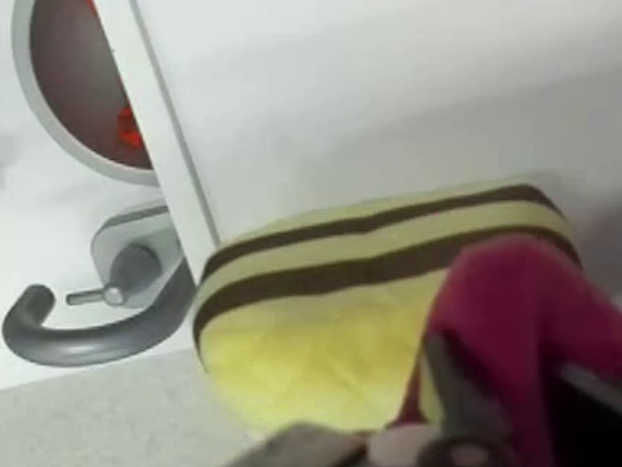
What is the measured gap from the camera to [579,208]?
0.265m

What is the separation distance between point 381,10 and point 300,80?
25mm

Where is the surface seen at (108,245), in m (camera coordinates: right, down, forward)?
(-0.128, 0.008, 0.714)

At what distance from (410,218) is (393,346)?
0.031m

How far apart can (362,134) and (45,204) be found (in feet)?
1.598

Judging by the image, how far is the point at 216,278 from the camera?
0.255 metres

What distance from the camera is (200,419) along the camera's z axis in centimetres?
131.6

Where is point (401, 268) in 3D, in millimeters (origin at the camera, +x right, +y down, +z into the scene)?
(19, 8, 237)

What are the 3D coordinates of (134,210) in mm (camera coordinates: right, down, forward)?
(-111, -14, 713)

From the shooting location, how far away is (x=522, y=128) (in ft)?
0.858

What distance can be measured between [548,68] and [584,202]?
3.3 cm

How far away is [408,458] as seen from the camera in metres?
0.129

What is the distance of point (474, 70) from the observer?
0.851 ft

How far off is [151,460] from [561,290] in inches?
48.31

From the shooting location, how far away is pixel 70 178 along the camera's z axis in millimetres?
712

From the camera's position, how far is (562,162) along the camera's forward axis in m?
0.263

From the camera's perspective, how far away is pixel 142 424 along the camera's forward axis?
133.0 centimetres
